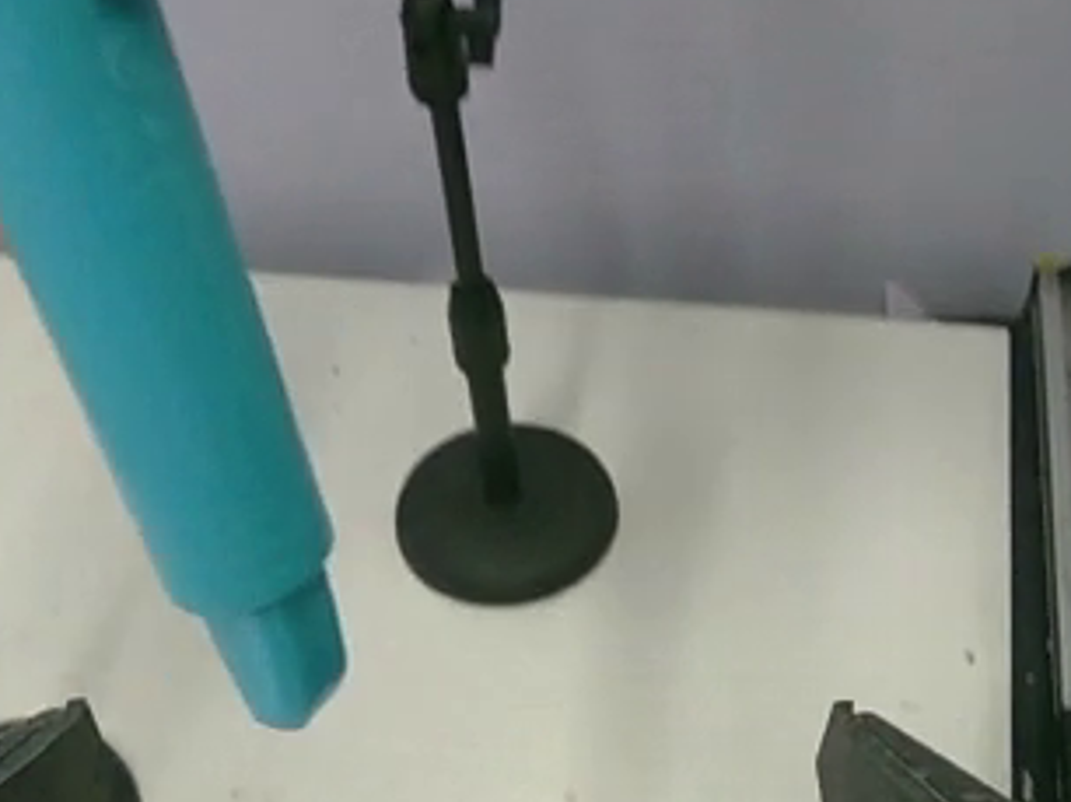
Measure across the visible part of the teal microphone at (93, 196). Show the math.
True size ≈ 3.2 cm
Edge pixels: (9, 235), (203, 146)
Size in pixels = sqrt((203 - 9)^2 + (235 - 146)^2) = 213 px
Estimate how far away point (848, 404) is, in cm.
72.1
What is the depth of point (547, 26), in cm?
71.3
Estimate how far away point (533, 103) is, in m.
0.75
